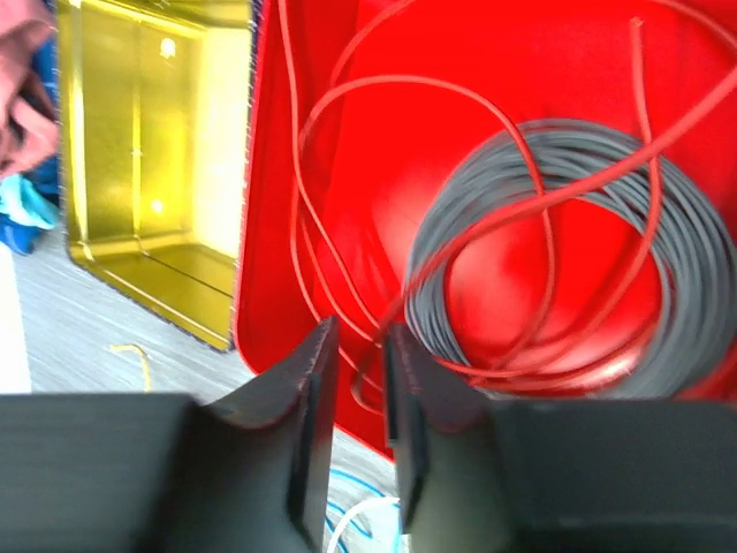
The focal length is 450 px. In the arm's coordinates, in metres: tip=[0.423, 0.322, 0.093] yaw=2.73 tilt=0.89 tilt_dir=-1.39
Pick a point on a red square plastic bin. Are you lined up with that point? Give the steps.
Red square plastic bin: at (546, 58)
Spot straight below the gripper: (445, 296)
Gap right in the picture: about 0.036 m
Gap up in the picture: about 0.095 m
Picture right, in the arm's axes = (cos(yaw), sin(yaw)) = (cos(2.73), sin(2.73)) = (-0.916, 0.400)
Picture up, in the arm's axes = (-sin(yaw), cos(yaw)) = (-0.400, -0.916)
Move = gap right * picture right + gap up * picture up = 0.036 * (-0.916, 0.400) + 0.095 * (-0.400, -0.916) = (-0.071, -0.073) m
Goal = tip + move = (0.423, 0.322) + (-0.071, -0.073) = (0.352, 0.249) m
Length of the move = sqrt((-0.071)^2 + (-0.073)^2) = 0.102 m
Lined up (within 0.02 m)? 0.102 >= 0.02, so no
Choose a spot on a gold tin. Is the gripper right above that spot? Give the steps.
Gold tin: at (154, 77)
Spot straight below the gripper: (445, 296)
Gap right in the picture: about -0.208 m
Gap up in the picture: about 0.119 m
Picture right, in the arm's axes = (cos(yaw), sin(yaw)) = (cos(2.73), sin(2.73)) = (-0.916, 0.400)
Picture up, in the arm's axes = (-sin(yaw), cos(yaw)) = (-0.400, -0.916)
Move = gap right * picture right + gap up * picture up = -0.208 * (-0.916, 0.400) + 0.119 * (-0.400, -0.916) = (0.143, -0.192) m
Goal = tip + move = (0.423, 0.322) + (0.143, -0.192) = (0.566, 0.130) m
Length of the move = sqrt(0.143^2 + (-0.192)^2) = 0.239 m
Lined up (within 0.02 m)? 0.239 >= 0.02, so no
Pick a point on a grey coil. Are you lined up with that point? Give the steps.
Grey coil: at (694, 254)
Spot straight below the gripper: (445, 296)
Gap right in the picture: about 0.089 m
Gap up in the picture: about 0.027 m
Picture right, in the arm's axes = (cos(yaw), sin(yaw)) = (cos(2.73), sin(2.73)) = (-0.916, 0.400)
Picture up, in the arm's axes = (-sin(yaw), cos(yaw)) = (-0.400, -0.916)
Move = gap right * picture right + gap up * picture up = 0.089 * (-0.916, 0.400) + 0.027 * (-0.400, -0.916) = (-0.092, 0.011) m
Goal = tip + move = (0.423, 0.322) + (-0.092, 0.011) = (0.331, 0.333) m
Length of the move = sqrt((-0.092)^2 + 0.011^2) = 0.093 m
Lined up (within 0.02 m)? 0.093 >= 0.02, so no
